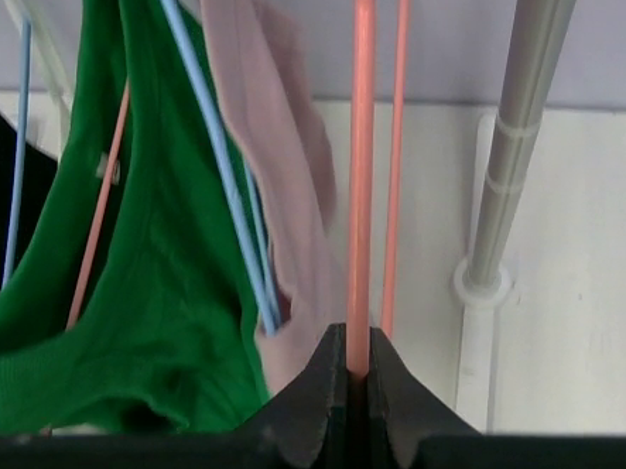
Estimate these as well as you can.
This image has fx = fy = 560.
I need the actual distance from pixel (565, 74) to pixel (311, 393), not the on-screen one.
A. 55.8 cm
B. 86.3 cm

A

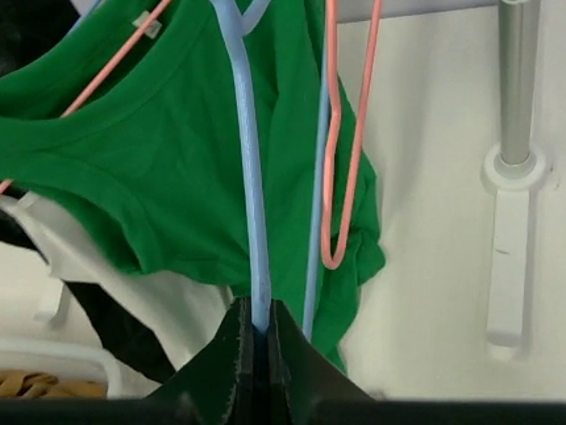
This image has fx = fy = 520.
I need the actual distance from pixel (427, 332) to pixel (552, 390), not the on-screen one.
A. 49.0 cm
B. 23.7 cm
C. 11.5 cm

C

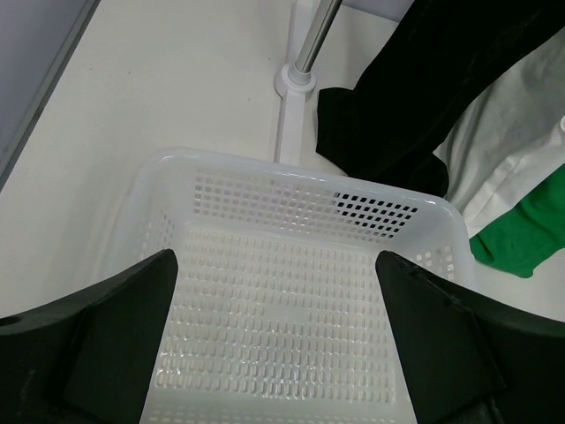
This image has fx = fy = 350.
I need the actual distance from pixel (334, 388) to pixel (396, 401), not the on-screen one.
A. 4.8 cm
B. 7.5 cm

B

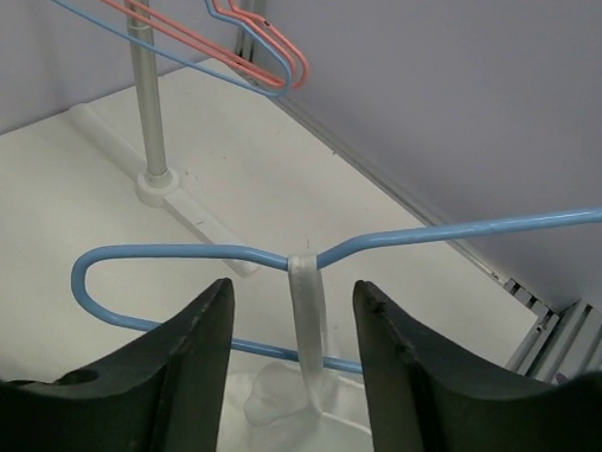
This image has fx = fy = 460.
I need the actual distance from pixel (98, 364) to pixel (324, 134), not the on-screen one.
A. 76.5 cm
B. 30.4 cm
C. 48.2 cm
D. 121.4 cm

A

